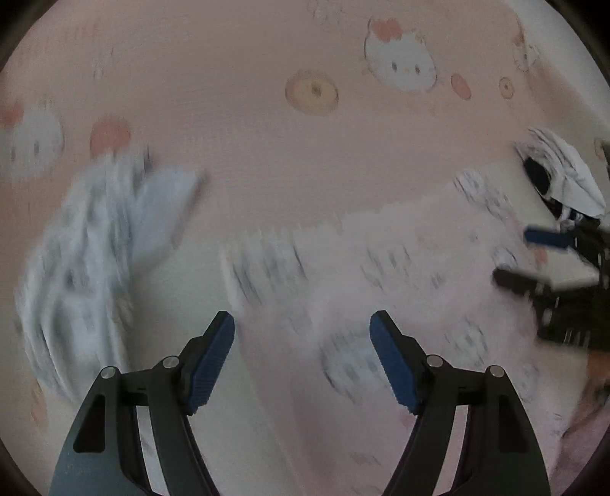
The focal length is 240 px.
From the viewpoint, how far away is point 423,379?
0.065 m

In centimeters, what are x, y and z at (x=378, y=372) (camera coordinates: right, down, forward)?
(4.8, 7.5, 12.9)

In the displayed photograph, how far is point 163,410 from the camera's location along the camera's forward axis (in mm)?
48

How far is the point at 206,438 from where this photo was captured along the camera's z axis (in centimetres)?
10.5

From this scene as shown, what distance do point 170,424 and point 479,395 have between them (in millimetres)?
99

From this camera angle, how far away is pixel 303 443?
108 mm

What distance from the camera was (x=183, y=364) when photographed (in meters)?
0.072

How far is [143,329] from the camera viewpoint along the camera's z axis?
133mm

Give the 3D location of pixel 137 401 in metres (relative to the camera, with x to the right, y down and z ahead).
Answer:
(-0.060, 0.053, 0.056)

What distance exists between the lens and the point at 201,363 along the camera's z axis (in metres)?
0.075

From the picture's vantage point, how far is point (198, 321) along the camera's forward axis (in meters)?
0.140

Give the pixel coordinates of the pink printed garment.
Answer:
(400,275)

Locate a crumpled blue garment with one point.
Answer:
[95,248]
